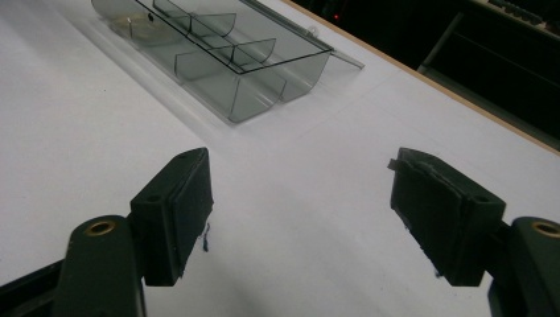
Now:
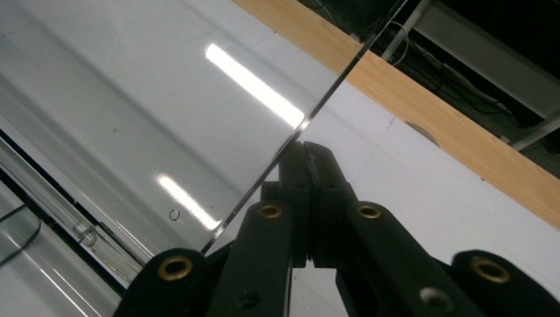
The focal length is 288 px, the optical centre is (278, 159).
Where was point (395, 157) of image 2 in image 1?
[403, 81]
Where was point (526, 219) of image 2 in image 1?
[476, 115]
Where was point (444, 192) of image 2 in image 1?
[429, 96]
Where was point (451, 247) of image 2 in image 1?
[433, 110]
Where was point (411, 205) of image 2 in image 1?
[412, 95]
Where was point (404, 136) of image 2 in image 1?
[407, 76]
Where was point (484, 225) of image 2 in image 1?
[451, 110]
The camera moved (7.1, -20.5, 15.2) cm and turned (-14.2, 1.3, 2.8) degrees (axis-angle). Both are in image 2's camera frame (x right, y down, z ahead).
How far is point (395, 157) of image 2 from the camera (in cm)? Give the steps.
Same point in image 1: (403, 81)
Lens distortion: small
With the camera's turn undone = (403, 81) rotated by (14.2, -1.3, -2.8) degrees = (402, -8)
Parallax in y = -8 - 157 = -165 px
Pixels from centre = -8 - 159 = -167 px
Depth = (focal length * move down - pixels from centre * move ahead) / parallax = (288 * (-20.5) - (-167) * 15.2) / (-165) = (-5904 - (-2538.4)) / (-165) = -3365.6 / (-165) = 20.4 cm
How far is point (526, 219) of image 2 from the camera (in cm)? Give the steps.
Same point in image 1: (476, 115)
Lens distortion: small
With the camera's turn undone = (476, 115) rotated by (14.2, -1.3, -2.8) degrees = (477, 28)
Parallax in y = 28 - 219 = -191 px
Pixels from centre = 28 - 159 = -131 px
Depth = (focal length * move down - pixels from centre * move ahead) / parallax = (288 * (-20.5) - (-131) * 15.2) / (-191) = (-5904 - (-1991.2)) / (-191) = -3912.8 / (-191) = 20.5 cm
